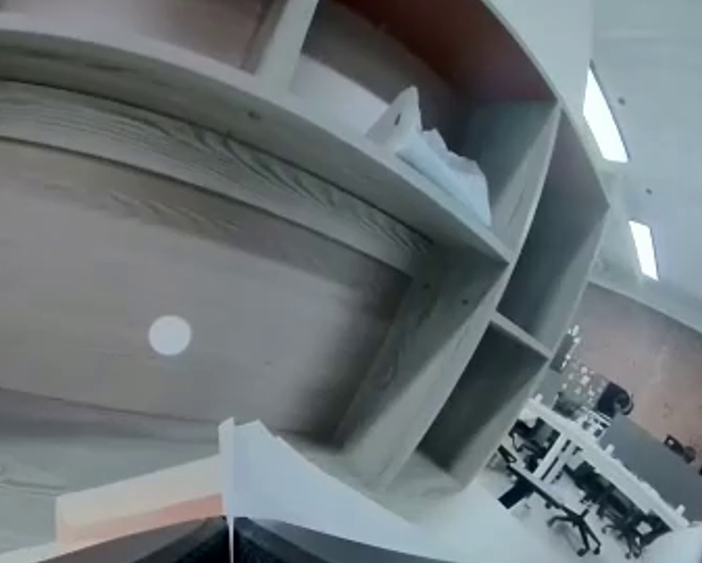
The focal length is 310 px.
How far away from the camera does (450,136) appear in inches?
18.35

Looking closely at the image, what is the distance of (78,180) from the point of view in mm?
225

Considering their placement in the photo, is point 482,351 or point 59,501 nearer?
point 59,501

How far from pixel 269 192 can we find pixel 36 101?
0.788 feet

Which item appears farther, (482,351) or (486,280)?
(482,351)

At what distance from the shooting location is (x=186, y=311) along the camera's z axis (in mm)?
316

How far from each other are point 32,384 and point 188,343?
200 millimetres

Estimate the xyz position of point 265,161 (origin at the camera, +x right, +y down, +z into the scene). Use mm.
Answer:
(-78, -123, 313)

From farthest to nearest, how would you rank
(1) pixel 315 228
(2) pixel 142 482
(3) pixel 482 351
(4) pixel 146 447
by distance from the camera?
(3) pixel 482 351 > (1) pixel 315 228 > (4) pixel 146 447 > (2) pixel 142 482

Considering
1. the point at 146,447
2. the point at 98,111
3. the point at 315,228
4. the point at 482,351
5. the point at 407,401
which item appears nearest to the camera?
the point at 98,111

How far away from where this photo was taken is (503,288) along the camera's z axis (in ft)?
1.26

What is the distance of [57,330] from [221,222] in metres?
0.22

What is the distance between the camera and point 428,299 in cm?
45.2

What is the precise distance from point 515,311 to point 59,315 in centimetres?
71.3

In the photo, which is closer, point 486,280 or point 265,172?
point 265,172

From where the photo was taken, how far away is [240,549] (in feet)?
0.24

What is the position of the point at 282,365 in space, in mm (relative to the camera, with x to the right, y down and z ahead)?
(-87, 111, 403)

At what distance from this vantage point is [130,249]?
10.53 inches

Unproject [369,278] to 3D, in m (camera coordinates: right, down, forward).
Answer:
(0.025, -0.004, 0.444)

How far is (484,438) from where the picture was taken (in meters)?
0.56

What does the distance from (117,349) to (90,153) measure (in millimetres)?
210

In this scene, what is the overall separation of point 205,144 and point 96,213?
0.410 ft

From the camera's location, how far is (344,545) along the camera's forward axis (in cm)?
7.4
